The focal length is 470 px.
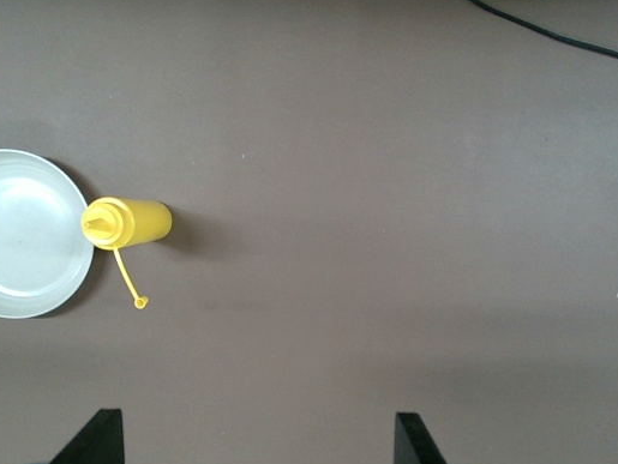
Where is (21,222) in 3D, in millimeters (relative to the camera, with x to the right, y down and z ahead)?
(-346, -12, 544)

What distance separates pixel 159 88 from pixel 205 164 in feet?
0.342

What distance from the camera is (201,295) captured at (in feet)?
1.831

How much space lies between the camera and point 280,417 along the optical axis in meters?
0.570

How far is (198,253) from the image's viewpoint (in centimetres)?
55.5

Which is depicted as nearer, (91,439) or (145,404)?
(91,439)

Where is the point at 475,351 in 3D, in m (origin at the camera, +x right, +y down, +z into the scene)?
(0.205, 0.148, 0.569)

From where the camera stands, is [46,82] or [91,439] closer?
[91,439]

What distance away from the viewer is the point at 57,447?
568 millimetres

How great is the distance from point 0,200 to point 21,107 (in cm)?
11.4

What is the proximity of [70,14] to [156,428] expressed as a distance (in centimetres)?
51.0

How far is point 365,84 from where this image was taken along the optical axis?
0.549 meters

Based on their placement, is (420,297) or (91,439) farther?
(420,297)

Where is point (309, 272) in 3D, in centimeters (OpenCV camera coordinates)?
(0.0, 4.9, 55.9)

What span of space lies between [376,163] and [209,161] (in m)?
0.197

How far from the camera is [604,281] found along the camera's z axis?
1.860 feet

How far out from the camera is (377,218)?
55.8 centimetres

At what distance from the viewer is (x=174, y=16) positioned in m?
0.541

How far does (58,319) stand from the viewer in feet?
1.832

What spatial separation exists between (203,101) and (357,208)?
0.720 ft

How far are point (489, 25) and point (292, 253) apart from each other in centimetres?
34.7
